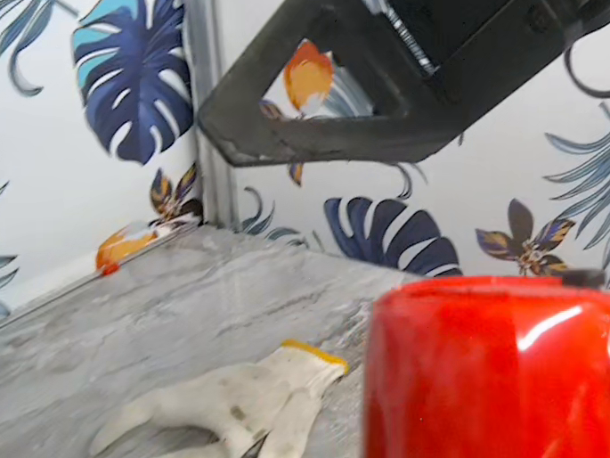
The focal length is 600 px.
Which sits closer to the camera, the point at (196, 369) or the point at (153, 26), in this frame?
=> the point at (196, 369)
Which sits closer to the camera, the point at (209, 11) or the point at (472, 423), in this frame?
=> the point at (472, 423)
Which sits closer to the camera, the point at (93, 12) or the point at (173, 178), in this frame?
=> the point at (93, 12)
